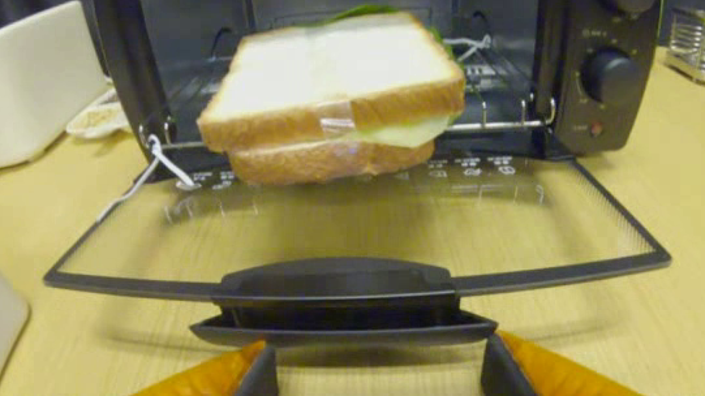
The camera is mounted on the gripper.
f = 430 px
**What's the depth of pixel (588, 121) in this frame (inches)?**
9.5 inches.

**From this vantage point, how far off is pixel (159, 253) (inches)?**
9.0 inches.

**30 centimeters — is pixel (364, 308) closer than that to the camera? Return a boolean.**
True

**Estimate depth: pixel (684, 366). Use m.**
0.135 meters.

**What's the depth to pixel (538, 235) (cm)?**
21.7 centimeters.

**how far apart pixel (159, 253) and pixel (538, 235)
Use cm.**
21.5 centimeters.

